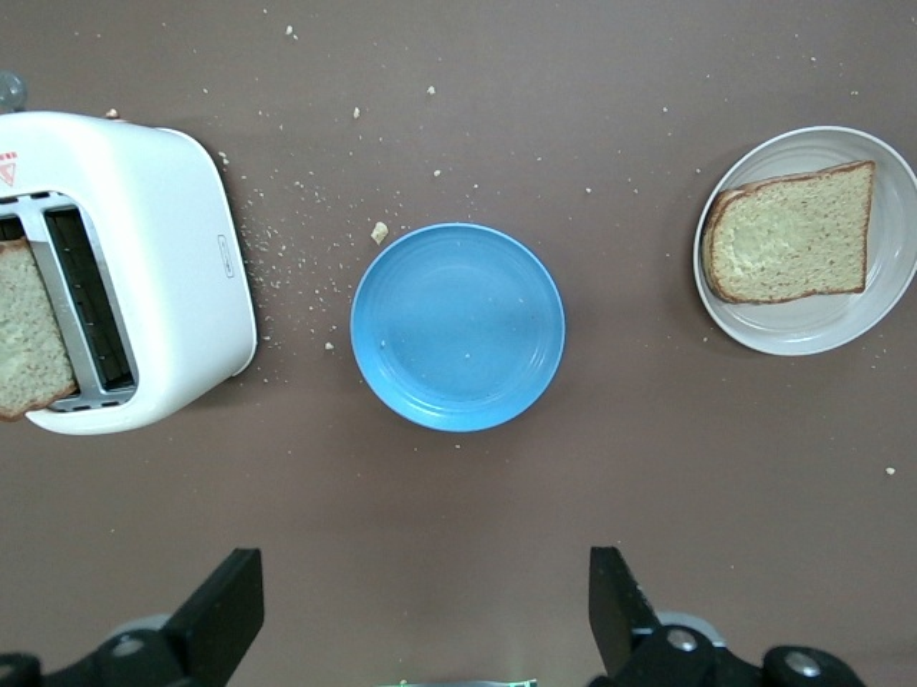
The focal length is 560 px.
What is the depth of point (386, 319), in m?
0.528
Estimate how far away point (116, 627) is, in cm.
64.8
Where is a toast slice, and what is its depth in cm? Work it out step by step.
Position in the image: (784, 236)
Endpoints: (701, 246), (869, 225)
Size in pixels = sqrt((869 - 701)**2 + (246 - 225)**2) = 169 px
True size ~ 14.4 cm
Distance = focal length * true size / size in pixels = 560 * 14.4 / 169 = 47.7 cm
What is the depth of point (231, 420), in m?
0.571
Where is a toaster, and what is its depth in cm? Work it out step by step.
Position in the image: (119, 206)
Endpoints: (103, 119), (149, 422)
Size in pixels = sqrt((149 - 103)**2 + (422 - 119)**2) = 306 px
True size ~ 21.2 cm
Distance = focal length * true size / size in pixels = 560 * 21.2 / 306 = 38.8 cm
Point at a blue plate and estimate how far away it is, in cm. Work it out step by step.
Position in the image: (456, 315)
Endpoints: (351, 327), (563, 327)
Size in pixels = 563 - 351 = 212 px
True size ~ 19.6 cm
Distance = focal length * true size / size in pixels = 560 * 19.6 / 212 = 51.8 cm
